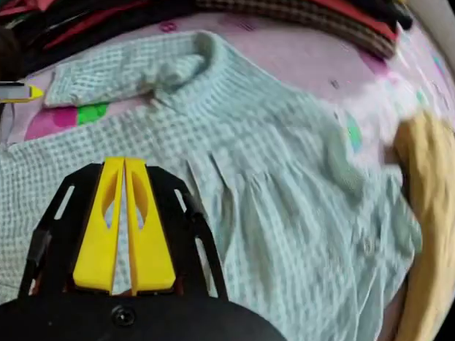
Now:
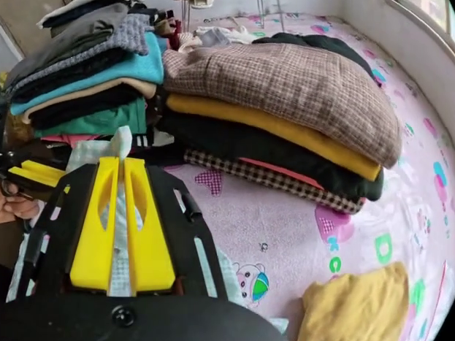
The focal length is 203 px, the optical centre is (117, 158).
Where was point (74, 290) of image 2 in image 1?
on the gripper
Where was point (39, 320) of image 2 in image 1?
on the gripper
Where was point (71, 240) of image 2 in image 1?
on the gripper
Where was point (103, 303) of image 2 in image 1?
on the gripper
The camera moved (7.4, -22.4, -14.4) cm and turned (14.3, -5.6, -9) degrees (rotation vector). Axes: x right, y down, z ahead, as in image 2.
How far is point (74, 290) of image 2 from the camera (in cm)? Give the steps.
Match in image 1: it moves with the camera, so can't triangulate
Depth by eye ≈ 5.8 cm
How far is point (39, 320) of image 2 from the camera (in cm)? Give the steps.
Match in image 1: it moves with the camera, so can't triangulate
Depth by eye ≈ 4.1 cm
